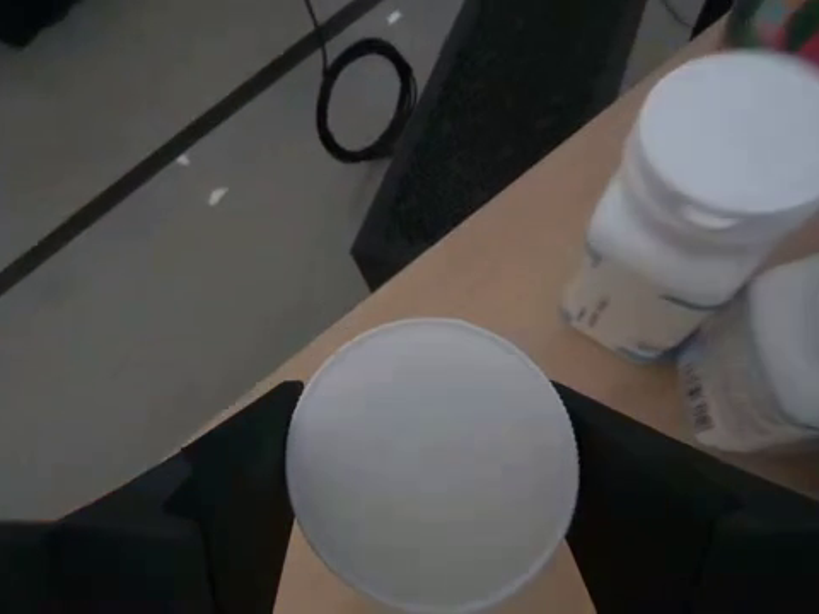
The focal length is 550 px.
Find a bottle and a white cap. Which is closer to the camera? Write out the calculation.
Bottle: at (743, 147), depth ≈ 10.5 cm
White cap: at (430, 449), depth ≈ 8.4 cm
Comparison: 8.4 < 10.5
Closer to the camera: white cap
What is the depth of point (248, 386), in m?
1.250
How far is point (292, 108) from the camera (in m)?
1.492
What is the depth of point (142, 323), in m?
1.364
